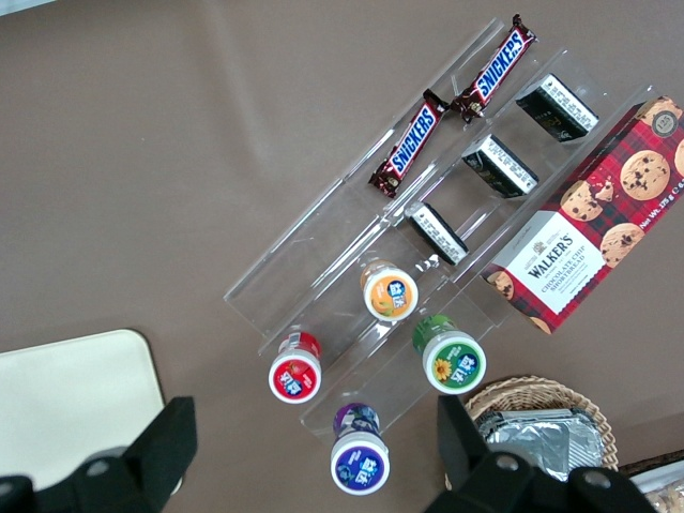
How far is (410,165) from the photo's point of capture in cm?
52.5

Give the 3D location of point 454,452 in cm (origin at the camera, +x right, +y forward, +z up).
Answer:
(3.1, 11.8, -5.4)

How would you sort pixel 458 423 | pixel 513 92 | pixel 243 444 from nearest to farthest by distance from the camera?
pixel 458 423
pixel 513 92
pixel 243 444

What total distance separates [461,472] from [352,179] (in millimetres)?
476

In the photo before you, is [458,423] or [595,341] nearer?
[458,423]

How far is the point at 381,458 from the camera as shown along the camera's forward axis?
0.406m

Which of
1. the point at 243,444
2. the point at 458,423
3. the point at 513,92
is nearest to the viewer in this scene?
the point at 458,423

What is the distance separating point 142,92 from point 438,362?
482mm

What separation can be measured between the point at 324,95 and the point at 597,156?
1.063 feet

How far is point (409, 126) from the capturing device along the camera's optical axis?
1.696 feet

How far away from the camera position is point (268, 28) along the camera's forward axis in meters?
0.538

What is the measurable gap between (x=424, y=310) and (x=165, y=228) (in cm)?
35.4

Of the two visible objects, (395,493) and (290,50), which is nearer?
(290,50)

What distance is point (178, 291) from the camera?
0.573m

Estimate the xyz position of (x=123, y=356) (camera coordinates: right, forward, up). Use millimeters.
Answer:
(-293, 579, -134)

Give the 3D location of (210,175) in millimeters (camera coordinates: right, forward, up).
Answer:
(-172, 558, 107)

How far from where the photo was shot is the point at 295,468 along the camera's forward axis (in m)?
0.603

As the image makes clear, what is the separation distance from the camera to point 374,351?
576 mm

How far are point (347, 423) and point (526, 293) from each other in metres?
0.224

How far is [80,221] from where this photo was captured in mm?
558

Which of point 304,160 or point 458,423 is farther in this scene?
point 304,160

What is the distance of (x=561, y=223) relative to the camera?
39.2 centimetres

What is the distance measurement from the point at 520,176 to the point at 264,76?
34.0cm
